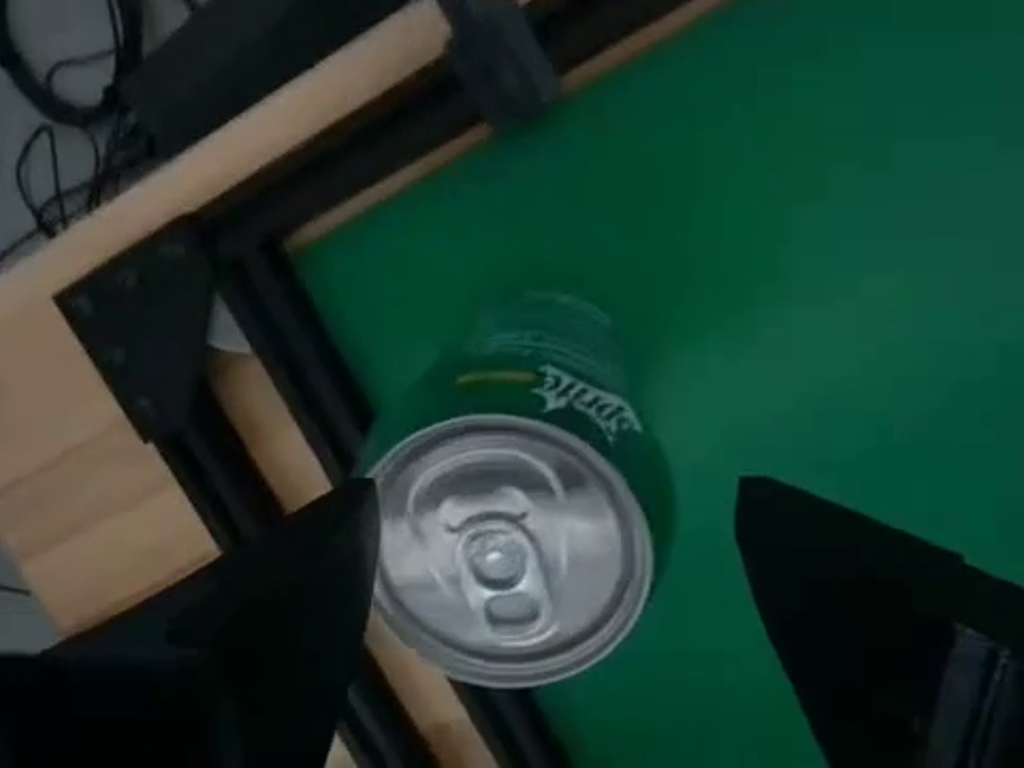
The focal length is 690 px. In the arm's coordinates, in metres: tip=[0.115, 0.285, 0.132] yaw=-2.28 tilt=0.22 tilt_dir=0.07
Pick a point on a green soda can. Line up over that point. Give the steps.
Green soda can: pixel (515, 459)
Spot straight below the gripper: (555, 499)
Error right in the image: about -0.007 m
Error up in the image: about 0.006 m
Image right, in the arm's axes = (cos(yaw), sin(yaw)) = (cos(-2.28), sin(-2.28)) = (-0.651, -0.759)
Image up, in the arm's axes = (-sin(yaw), cos(yaw)) = (0.759, -0.651)
Move = error right * image right + error up * image up = -0.007 * (-0.651, -0.759) + 0.006 * (0.759, -0.651) = (0.009, 0.001) m
New position = tip + move = (0.115, 0.285) + (0.009, 0.001) = (0.124, 0.286) m
Distance to move = sqrt(0.009^2 + 0.001^2) = 0.009 m
Already lined up (within 0.02 m)? 0.009 < 0.02, so yes
